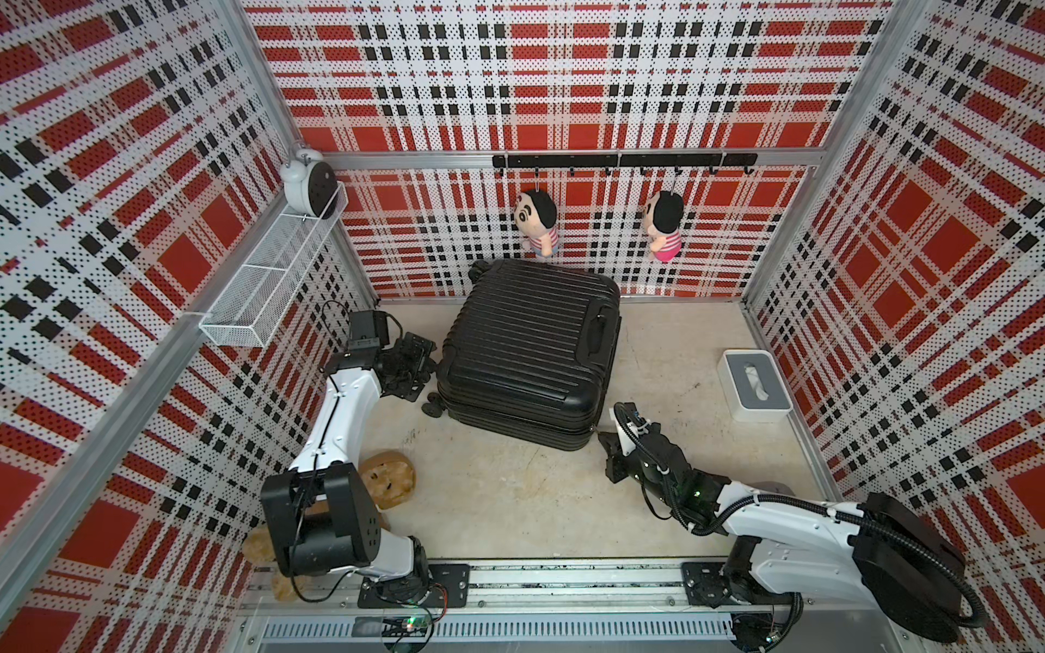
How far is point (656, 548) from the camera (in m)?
0.796
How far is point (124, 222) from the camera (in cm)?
54.1
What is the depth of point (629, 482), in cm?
87.7
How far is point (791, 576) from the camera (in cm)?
57.1
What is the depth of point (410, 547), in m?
0.655
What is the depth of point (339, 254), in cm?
108.8
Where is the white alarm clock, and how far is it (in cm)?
(311, 183), 79.5 cm
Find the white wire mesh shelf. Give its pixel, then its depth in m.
(252, 306), 0.705 m
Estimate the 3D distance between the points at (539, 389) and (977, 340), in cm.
71.2
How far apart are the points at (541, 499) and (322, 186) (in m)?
0.817
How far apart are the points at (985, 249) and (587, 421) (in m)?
0.696
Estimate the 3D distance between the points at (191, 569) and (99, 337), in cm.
39.2
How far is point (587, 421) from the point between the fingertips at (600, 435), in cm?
4.3
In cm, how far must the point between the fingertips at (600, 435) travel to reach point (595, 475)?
11.5
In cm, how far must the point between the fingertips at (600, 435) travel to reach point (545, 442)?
13.7
